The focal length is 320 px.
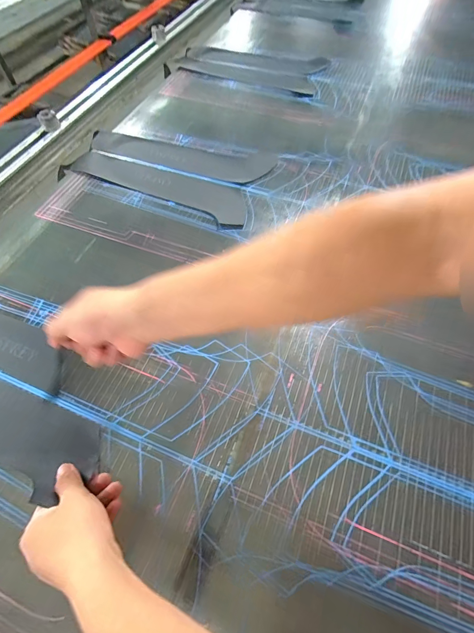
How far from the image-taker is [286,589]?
1.052ft

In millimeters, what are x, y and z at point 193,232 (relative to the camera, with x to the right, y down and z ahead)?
(-78, -153, 578)

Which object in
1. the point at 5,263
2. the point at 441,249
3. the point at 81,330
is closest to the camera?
the point at 441,249

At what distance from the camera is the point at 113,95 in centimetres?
83.1

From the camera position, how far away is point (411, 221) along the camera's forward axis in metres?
0.206

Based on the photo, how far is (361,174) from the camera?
642mm

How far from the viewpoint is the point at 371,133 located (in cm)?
73.1

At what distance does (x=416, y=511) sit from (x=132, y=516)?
0.315 meters

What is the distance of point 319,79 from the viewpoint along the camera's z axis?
0.825 m

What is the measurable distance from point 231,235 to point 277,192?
0.144m

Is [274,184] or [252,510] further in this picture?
[274,184]

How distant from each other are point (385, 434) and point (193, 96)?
870 millimetres

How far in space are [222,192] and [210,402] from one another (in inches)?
16.33

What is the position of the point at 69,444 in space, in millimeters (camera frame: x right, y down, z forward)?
(-207, 157, 392)

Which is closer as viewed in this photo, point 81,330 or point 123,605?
point 123,605

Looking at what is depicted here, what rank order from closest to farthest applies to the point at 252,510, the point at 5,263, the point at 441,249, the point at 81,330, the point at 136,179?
the point at 441,249
the point at 81,330
the point at 252,510
the point at 5,263
the point at 136,179

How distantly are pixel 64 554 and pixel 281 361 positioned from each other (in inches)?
12.13

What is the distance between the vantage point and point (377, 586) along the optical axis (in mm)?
323

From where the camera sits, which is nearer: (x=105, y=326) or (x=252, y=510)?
(x=105, y=326)

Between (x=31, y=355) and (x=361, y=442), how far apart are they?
0.466 meters

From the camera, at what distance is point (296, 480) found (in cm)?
37.2

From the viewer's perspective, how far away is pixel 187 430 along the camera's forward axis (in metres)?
0.403

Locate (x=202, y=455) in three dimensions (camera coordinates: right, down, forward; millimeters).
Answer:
(-42, 169, 388)
